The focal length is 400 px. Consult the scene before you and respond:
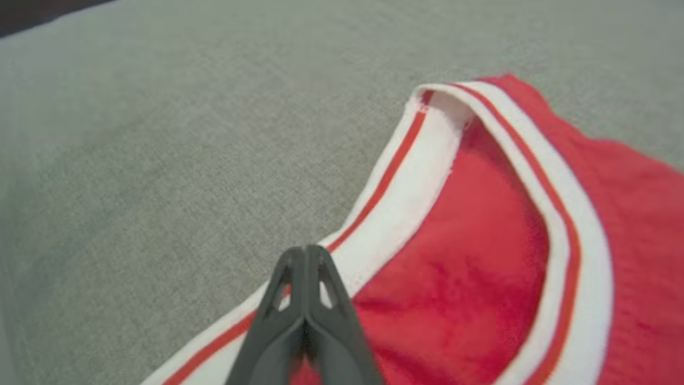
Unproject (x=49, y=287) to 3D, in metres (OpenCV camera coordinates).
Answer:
(-0.133, 0.043, 0.161)

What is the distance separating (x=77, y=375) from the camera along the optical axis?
13.7 centimetres

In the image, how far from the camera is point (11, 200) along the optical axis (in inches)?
7.66

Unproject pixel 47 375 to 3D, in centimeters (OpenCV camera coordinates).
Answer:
(-11.9, 7.4, 13.8)

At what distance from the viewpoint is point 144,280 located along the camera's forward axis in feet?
0.53

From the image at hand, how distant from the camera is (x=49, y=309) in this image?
15.5cm

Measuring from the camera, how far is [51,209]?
7.40 inches

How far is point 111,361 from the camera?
139 mm

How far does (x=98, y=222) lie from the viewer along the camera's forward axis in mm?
181

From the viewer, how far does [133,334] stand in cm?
14.6

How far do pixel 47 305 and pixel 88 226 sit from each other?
0.04 m

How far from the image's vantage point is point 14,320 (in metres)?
0.15

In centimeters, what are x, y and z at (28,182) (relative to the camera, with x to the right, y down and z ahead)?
(-17.6, -0.7, 20.1)
